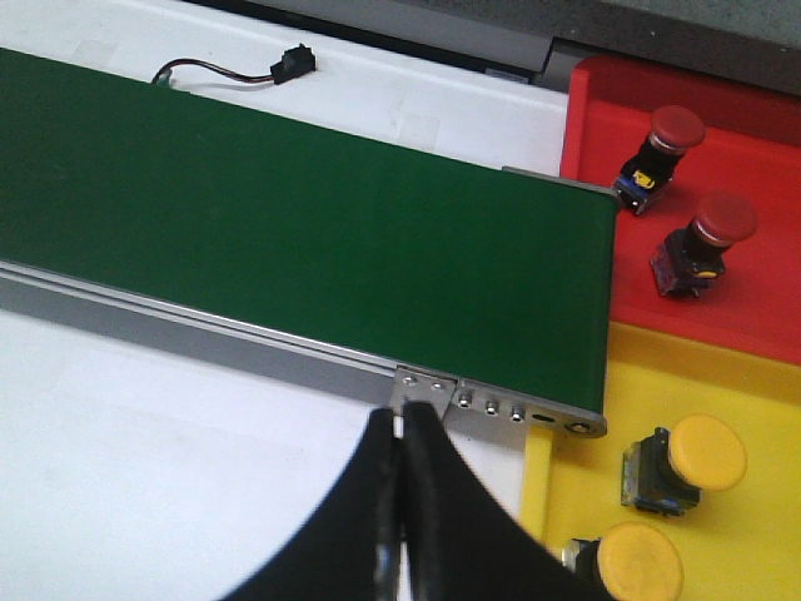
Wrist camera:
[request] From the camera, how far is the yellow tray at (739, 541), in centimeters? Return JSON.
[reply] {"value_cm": 35.9}
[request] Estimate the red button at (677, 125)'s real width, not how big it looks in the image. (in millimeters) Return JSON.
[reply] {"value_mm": 37}
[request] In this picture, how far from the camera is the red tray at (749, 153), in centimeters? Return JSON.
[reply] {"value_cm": 52.9}
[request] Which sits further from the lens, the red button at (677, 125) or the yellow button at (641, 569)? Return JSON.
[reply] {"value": "red button"}
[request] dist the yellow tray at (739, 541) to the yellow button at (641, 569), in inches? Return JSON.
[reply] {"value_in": 4.9}
